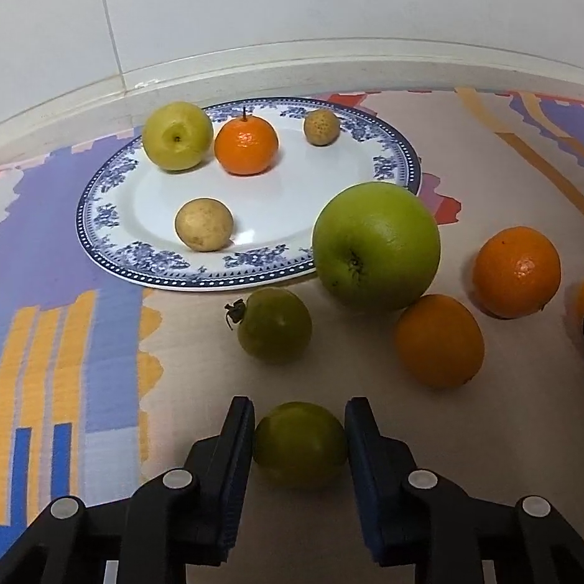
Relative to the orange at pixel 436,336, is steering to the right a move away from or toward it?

Toward

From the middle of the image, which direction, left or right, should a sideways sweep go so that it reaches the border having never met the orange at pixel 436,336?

Left

